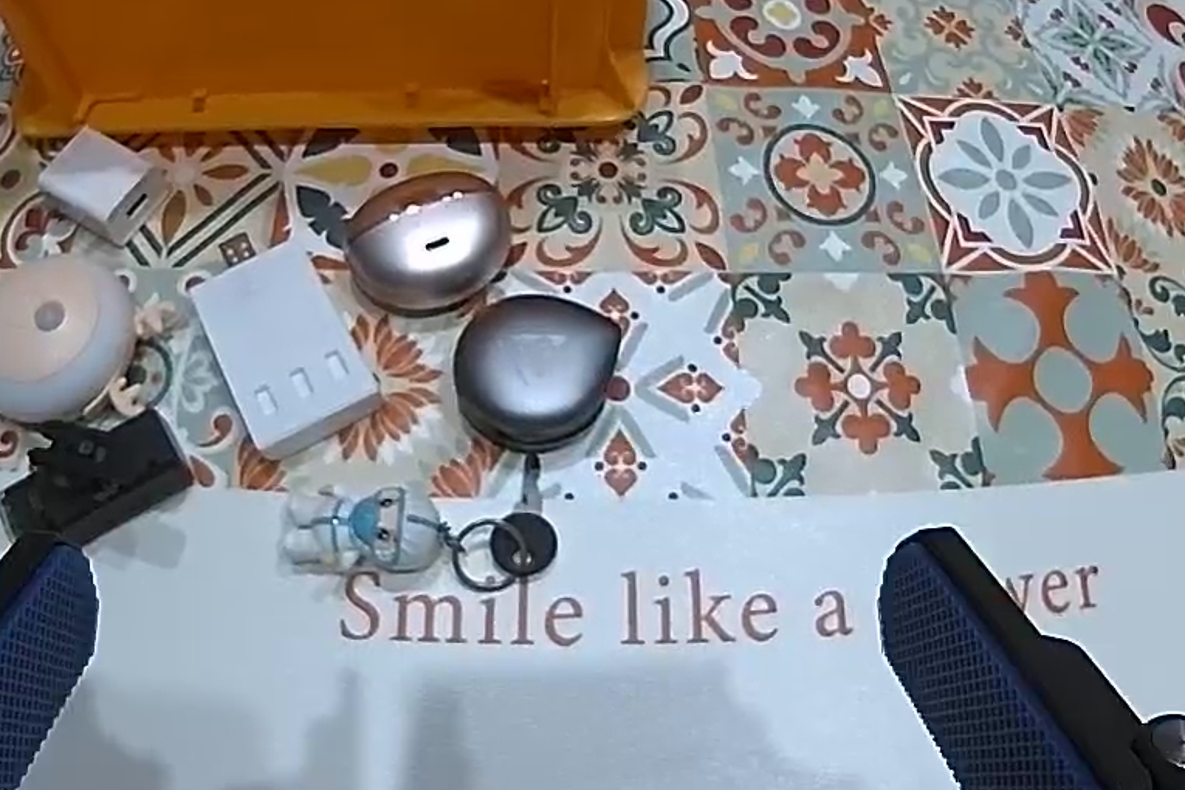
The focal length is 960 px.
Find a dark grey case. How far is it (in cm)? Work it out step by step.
Position in the image: (532, 366)
Edges: (510, 452), (552, 294)
Apparent size = sqrt((552 - 510)^2 + (452 - 294)^2) = 163 px
Actual size ≈ 5.7 cm
Depth = focal length * actual size / apparent size = 960 * 5.7 / 163 = 33.6 cm
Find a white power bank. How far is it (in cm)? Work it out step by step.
Position in the image: (288, 350)
Edges: (223, 379), (348, 321)
Apparent size = sqrt((348 - 223)^2 + (379 - 321)^2) = 138 px
Actual size ≈ 5.0 cm
Depth = focal length * actual size / apparent size = 960 * 5.0 / 138 = 34.8 cm
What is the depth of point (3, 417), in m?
0.343
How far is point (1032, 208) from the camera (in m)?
0.378
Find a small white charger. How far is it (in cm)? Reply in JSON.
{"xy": [103, 185], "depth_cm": 37.6}
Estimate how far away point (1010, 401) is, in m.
0.330
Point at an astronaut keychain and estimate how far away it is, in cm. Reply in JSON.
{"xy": [374, 532], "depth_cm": 29.2}
